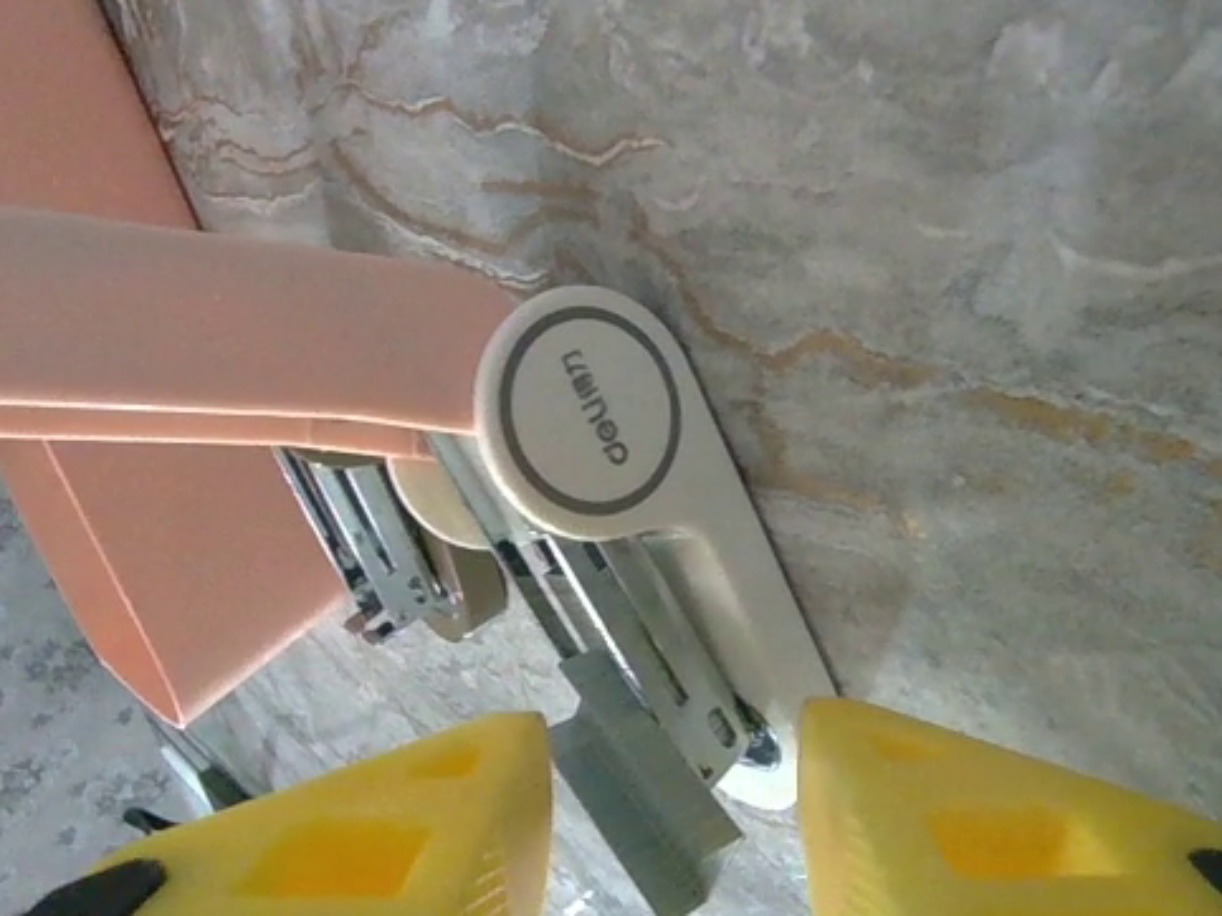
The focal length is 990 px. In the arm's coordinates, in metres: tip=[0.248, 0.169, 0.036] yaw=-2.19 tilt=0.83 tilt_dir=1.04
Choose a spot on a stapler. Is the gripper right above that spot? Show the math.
Stapler: pixel (535, 449)
Spot straight below the gripper: (810, 644)
Error right in the picture ≈ -0.020 m
Error up in the picture ≈ 0.024 m
Picture right, in the arm's axes = (cos(yaw), sin(yaw)) = (cos(-2.19), sin(-2.19)) = (-0.580, -0.814)
Picture up, in the arm's axes = (-sin(yaw), cos(yaw)) = (0.814, -0.580)
Move = error right × picture right + error up × picture up = -0.020 × (-0.580, -0.814) + 0.024 × (0.814, -0.580) = (0.031, 0.002) m
Target = tip + move = (0.248, 0.169) + (0.031, 0.002) = (0.279, 0.171) m
Distance to move = √(0.031² + 0.002²) = 0.031 m
Lined up (within 0.02 m)? 0.031 ≥ 0.02, so no
